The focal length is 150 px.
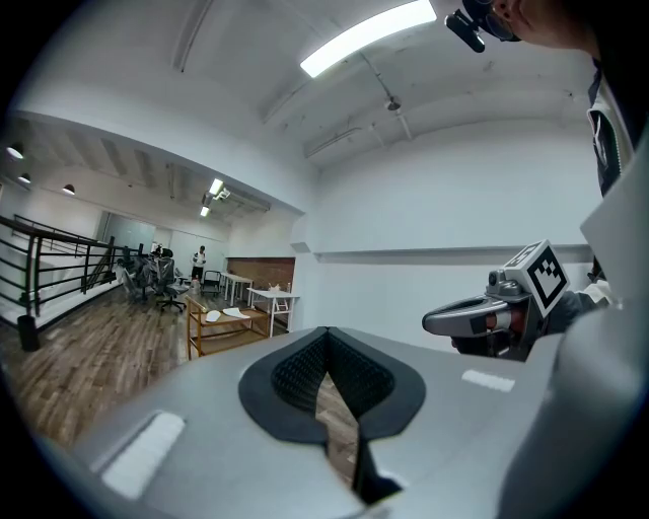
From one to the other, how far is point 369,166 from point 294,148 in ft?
4.318

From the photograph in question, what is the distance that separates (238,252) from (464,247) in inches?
232.47

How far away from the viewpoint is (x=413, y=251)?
5.383 ft

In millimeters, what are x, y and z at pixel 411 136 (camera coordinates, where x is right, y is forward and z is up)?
(1134, 1582, 1571)

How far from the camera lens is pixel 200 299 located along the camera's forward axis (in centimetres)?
351.2

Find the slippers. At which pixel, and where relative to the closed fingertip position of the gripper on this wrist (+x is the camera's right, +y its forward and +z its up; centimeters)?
(214, 317), offset (-87.9, 88.2, -44.6)

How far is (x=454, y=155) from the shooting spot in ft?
4.170

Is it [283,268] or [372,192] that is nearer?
[372,192]

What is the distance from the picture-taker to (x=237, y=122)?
1.545m

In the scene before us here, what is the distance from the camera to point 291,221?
3.152 meters

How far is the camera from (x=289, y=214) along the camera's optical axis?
3.257 metres

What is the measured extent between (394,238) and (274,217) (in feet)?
9.928

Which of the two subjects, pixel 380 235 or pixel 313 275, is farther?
pixel 313 275

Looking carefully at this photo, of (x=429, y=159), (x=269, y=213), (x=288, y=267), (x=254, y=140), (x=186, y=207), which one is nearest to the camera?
(x=429, y=159)

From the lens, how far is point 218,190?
10.277 feet

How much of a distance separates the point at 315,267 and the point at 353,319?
3.378ft

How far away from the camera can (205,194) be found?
10.982 feet

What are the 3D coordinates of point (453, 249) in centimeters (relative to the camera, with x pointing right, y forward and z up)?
(131.2, 130.6, 4.3)
